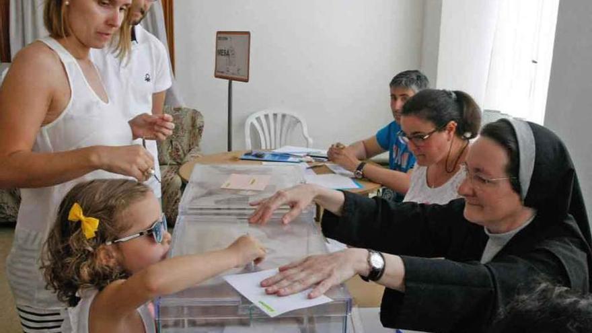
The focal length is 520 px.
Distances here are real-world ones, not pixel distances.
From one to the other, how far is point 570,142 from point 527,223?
0.69 metres

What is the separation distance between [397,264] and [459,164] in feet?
3.62

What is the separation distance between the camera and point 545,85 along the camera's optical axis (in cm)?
288

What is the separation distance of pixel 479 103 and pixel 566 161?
2612 mm

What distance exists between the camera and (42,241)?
1292 mm

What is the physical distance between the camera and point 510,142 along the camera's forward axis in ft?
3.71

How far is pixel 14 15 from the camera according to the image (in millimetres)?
4078

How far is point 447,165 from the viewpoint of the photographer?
2.06m

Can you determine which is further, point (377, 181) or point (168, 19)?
point (168, 19)

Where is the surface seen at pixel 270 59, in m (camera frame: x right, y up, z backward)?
(-0.22, 0.91, -4.43)

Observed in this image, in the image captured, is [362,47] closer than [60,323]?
No

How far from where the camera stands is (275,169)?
1.83m

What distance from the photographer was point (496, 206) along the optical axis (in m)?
1.17

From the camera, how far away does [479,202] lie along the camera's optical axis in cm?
119

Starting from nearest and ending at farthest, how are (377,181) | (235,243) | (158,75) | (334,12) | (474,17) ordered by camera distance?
(235,243) → (158,75) → (377,181) → (474,17) → (334,12)

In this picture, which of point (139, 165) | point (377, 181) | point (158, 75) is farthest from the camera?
point (377, 181)

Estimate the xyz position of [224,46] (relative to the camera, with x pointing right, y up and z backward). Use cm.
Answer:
(-49, 82, -354)

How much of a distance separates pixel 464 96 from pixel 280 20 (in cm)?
258

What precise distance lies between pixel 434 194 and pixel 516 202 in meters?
0.89

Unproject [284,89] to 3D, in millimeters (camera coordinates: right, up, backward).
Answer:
(-102, 668, -4496)

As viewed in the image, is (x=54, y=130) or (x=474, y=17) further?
(x=474, y=17)

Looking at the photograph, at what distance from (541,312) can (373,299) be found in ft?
2.43

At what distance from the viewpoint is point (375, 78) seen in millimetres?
4520
